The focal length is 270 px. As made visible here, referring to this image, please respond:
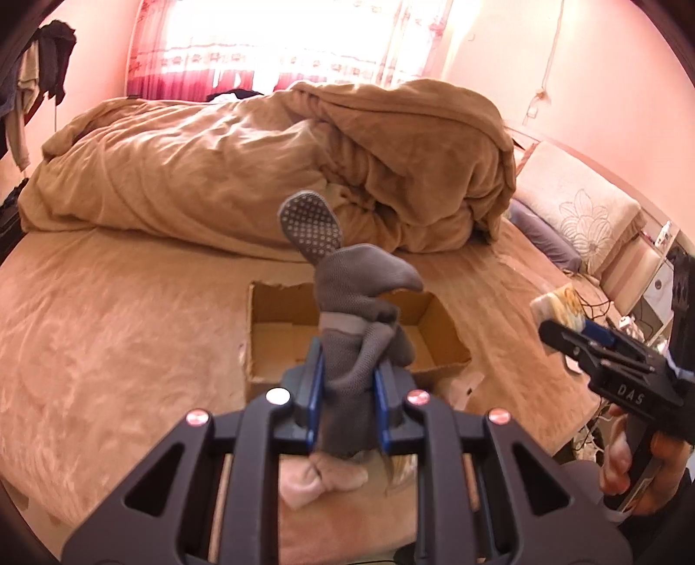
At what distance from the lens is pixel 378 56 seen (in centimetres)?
193.2

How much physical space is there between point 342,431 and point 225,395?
0.196m

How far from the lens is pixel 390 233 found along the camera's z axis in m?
0.514

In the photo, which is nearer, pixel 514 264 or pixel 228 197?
pixel 228 197

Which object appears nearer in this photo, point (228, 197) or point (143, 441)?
point (143, 441)

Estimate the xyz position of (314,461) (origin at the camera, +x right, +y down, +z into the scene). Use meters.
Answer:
(-0.029, 0.163, 0.200)

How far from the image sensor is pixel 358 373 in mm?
104

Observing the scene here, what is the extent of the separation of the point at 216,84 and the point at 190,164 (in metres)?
2.344

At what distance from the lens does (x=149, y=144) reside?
0.349m

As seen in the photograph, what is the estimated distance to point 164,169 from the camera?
1.138 feet

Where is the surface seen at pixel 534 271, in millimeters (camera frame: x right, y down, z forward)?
(618, -32, 718)

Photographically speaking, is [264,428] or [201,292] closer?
[264,428]

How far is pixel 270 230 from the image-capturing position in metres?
0.419

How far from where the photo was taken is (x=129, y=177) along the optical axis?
0.332 m

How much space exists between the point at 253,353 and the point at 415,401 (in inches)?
9.74

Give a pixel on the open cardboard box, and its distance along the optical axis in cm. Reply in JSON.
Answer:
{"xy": [439, 324], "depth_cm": 35.2}

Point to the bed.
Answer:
(109,330)

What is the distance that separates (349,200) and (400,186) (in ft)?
0.315

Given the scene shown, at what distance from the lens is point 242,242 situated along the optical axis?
418mm
